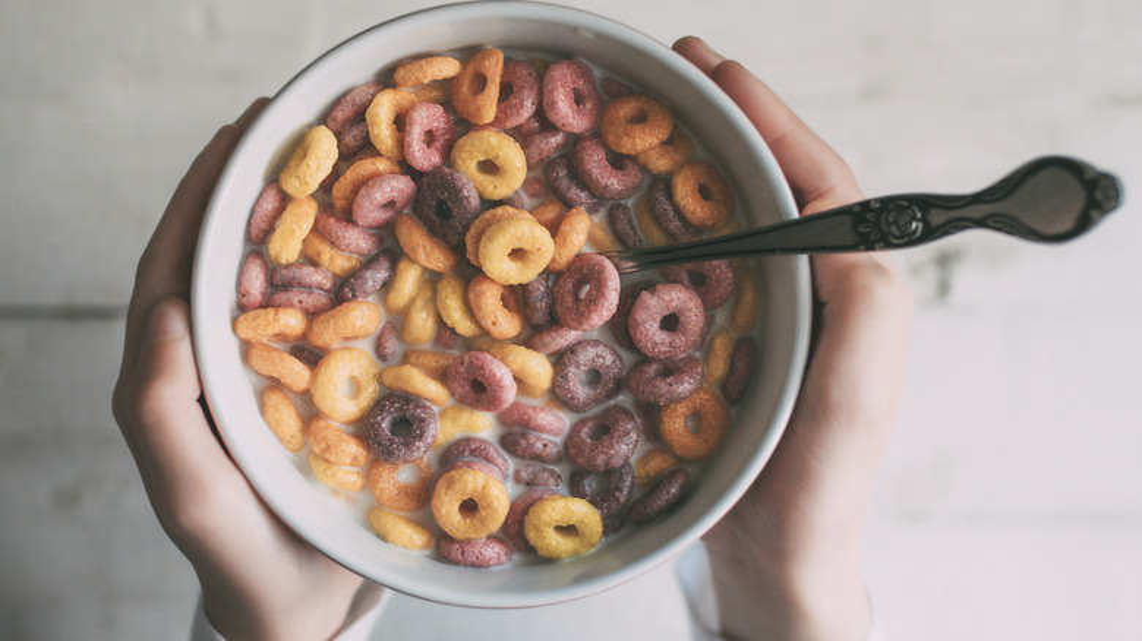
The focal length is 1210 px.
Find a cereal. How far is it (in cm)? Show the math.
Position in the image: (562, 527)
Opposite edges: (524, 526), (602, 527)
Apparent size = sqrt((602 - 524)^2 + (527 - 526)^2) = 78 px
Actual size: about 1.7 cm
Depth = focal length * actual size / apparent size = 1210 * 1.7 / 78 = 26.4 cm
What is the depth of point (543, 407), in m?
0.272
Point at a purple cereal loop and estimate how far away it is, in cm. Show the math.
Position in the image: (665, 379)
Opposite edges: (627, 387), (704, 370)
Apparent size = sqrt((704 - 627)^2 + (387 - 370)^2) = 79 px
Actual size: about 1.8 cm
Depth = focal length * actual size / apparent size = 1210 * 1.8 / 79 = 27.6 cm
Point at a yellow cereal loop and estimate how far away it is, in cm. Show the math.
Position in the image: (491, 163)
Opposite edges: (460, 138), (521, 185)
Apparent size = sqrt((521 - 460)^2 + (185 - 138)^2) = 77 px
Actual size: about 1.7 cm
Depth = focal length * actual size / apparent size = 1210 * 1.7 / 77 = 26.7 cm
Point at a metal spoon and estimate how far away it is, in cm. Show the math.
Position in the image: (920, 218)
Opposite edges: (603, 253), (1117, 188)
Apparent size = sqrt((1117 - 603)^2 + (253 - 188)^2) = 518 px
Actual size: about 9.8 cm
Depth = focal length * actual size / apparent size = 1210 * 9.8 / 518 = 22.9 cm
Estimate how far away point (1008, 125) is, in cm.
35.1
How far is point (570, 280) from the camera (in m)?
0.263
